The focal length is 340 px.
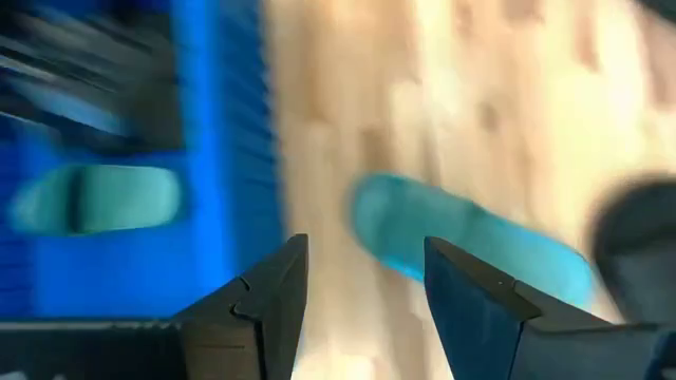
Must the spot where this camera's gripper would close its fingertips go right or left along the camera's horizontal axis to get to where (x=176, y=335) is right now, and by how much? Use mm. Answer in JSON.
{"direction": "left", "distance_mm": 28}

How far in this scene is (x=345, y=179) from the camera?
422mm

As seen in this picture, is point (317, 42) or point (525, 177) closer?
point (525, 177)

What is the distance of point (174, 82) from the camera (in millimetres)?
379

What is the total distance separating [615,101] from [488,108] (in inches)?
4.91

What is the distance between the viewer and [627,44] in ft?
1.164

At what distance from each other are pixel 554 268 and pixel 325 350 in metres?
0.271

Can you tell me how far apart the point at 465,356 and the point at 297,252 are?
1.85 inches

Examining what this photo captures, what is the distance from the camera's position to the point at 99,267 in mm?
434

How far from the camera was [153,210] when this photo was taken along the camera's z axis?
0.402m

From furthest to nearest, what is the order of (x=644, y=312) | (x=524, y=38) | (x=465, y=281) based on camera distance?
(x=524, y=38) → (x=644, y=312) → (x=465, y=281)

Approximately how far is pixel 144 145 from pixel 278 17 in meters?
0.240

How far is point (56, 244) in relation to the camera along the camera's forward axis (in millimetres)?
447

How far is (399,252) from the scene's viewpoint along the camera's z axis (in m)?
0.376

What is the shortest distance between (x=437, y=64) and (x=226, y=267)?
0.325 metres

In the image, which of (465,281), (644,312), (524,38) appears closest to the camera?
(465,281)

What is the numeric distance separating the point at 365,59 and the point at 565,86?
226mm

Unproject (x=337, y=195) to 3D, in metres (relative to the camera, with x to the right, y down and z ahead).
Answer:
(-0.004, 0.004, 0.424)

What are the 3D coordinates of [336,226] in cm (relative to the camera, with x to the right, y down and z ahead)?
(-0.5, 4.1, 42.2)

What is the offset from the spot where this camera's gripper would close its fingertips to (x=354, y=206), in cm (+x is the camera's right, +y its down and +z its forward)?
(0.6, -0.3, 30.0)

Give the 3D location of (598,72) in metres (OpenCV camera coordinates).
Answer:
(0.274, -0.129, 0.360)

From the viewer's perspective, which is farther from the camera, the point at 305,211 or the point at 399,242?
the point at 305,211

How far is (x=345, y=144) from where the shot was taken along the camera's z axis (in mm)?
425

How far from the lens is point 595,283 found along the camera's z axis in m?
0.347

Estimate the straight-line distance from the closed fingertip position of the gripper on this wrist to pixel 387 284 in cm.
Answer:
31.1

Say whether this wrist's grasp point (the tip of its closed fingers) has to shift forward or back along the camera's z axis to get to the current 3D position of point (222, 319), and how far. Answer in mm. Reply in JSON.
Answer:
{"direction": "back", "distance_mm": 52}
